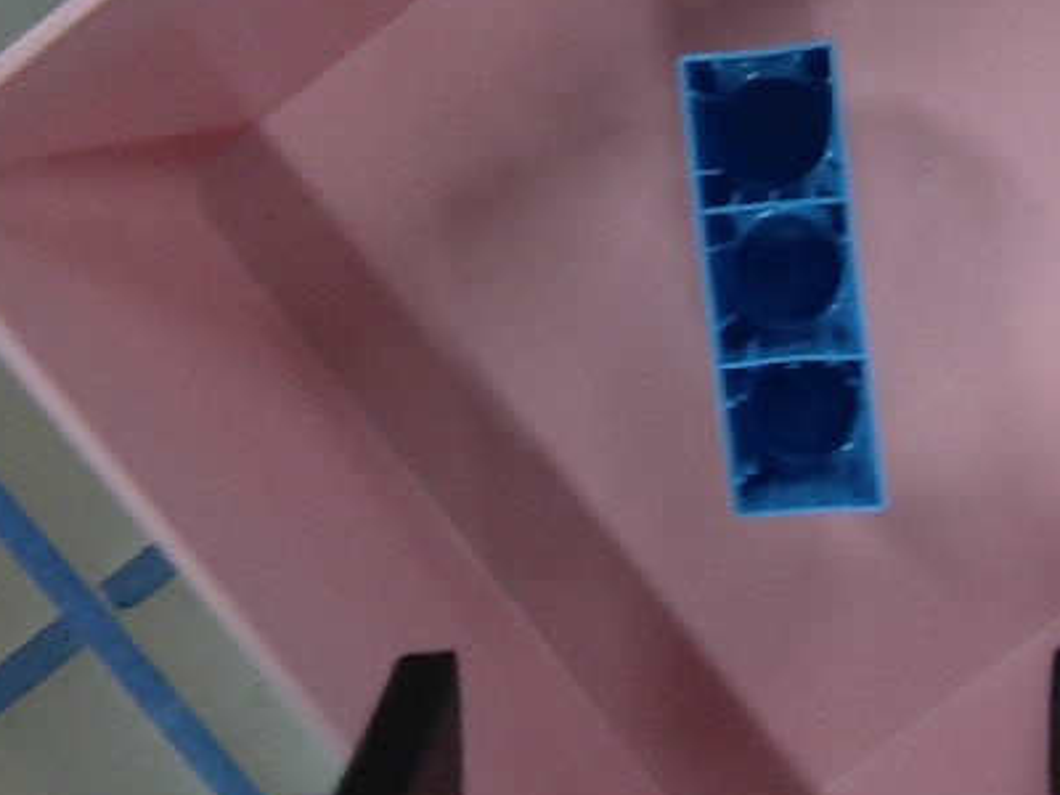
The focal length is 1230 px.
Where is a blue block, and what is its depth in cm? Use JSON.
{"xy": [764, 133], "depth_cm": 26.2}
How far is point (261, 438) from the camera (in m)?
0.256
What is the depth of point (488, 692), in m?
0.268
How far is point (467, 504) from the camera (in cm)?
31.2
